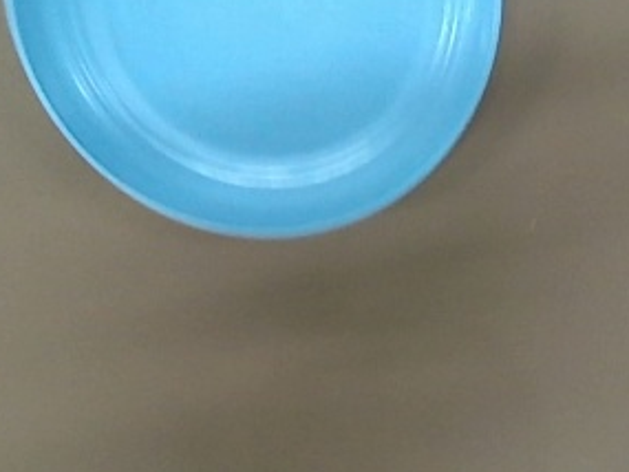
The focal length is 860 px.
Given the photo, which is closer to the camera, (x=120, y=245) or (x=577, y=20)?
(x=577, y=20)

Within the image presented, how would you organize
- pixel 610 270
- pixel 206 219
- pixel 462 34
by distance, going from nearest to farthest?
1. pixel 462 34
2. pixel 206 219
3. pixel 610 270

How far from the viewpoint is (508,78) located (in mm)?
379

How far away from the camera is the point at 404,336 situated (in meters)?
0.428

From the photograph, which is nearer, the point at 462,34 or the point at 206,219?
the point at 462,34

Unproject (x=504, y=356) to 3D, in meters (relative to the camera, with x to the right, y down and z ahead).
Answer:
(0.097, 0.062, 0.429)

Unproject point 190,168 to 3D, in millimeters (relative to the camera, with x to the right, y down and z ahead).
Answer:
(-54, -30, 389)

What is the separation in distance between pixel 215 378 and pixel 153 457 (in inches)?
2.36

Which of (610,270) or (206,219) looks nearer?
(206,219)

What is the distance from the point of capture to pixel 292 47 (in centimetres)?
37.5

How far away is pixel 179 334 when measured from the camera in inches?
17.03

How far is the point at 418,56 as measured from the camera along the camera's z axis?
1.215ft

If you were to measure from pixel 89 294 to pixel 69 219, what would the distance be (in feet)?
0.128

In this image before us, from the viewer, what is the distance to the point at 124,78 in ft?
1.250

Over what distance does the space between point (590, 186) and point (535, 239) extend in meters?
0.036

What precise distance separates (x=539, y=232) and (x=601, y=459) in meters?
0.140

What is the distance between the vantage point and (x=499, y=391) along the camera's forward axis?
0.436m

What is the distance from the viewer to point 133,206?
409mm

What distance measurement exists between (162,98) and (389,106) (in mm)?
100

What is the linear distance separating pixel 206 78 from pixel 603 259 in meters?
0.206

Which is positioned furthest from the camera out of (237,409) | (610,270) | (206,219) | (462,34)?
(237,409)

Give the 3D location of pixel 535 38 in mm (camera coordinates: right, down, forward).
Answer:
(98, -87, 373)

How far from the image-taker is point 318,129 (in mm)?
384
